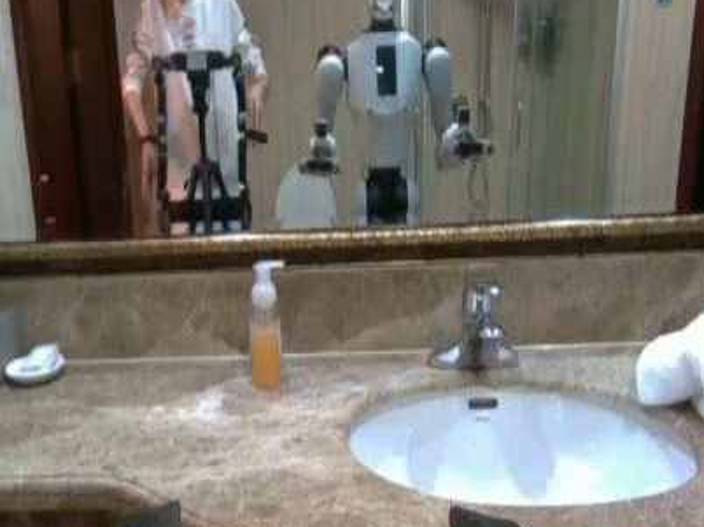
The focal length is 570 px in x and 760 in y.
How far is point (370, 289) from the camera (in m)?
0.951
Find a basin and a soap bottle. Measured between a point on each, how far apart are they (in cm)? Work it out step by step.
Basin: at (473, 447), depth: about 74.3 cm
Soap bottle: at (263, 300), depth: about 85.7 cm
Difference in the image plane: about 31.6 cm
Depth difference = 85.7 - 74.3 = 11.4 cm
Straight-line distance = sqrt(difference in the image plane^2 + depth difference^2) = sqrt(31.6^2 + 11.4^2) = 33.6 cm
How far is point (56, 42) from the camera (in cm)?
205.4
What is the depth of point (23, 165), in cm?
141.8
